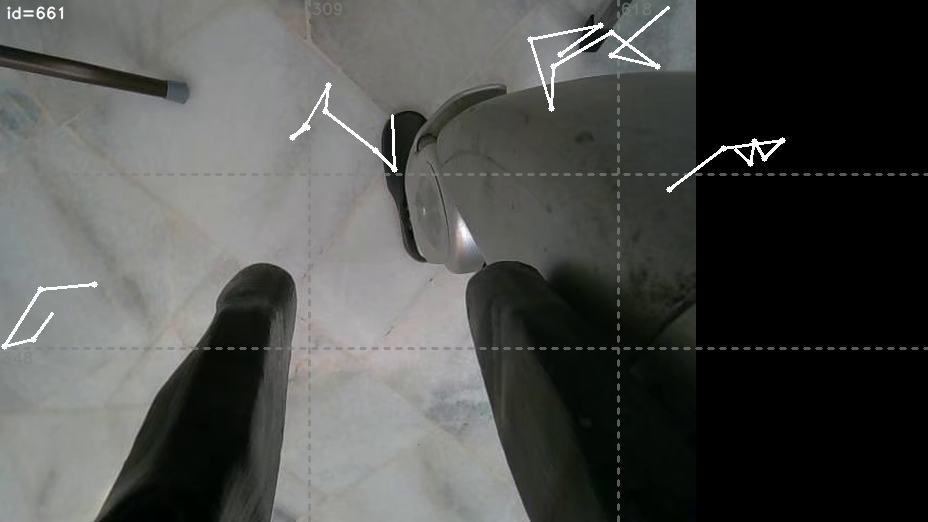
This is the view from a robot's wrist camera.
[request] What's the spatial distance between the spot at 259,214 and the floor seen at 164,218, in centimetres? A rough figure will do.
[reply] 13 centimetres
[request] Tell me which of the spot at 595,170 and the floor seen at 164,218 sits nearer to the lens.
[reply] The spot at 595,170
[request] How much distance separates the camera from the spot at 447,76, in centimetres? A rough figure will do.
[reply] 55 centimetres
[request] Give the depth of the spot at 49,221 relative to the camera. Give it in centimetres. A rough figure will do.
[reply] 62 centimetres
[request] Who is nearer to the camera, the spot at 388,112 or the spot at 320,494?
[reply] The spot at 388,112
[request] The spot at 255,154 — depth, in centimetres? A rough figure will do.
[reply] 58 centimetres
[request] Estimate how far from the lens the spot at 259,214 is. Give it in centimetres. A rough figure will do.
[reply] 61 centimetres
